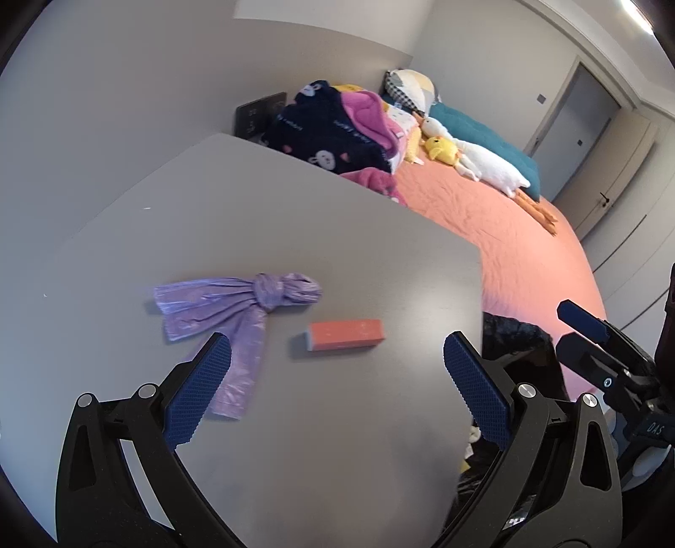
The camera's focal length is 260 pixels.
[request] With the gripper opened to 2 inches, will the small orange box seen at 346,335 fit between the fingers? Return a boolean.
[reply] true
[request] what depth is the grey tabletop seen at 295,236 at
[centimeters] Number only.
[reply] 28.7
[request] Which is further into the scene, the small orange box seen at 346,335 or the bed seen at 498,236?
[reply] bed
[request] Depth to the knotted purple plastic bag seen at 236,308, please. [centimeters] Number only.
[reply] 20.1
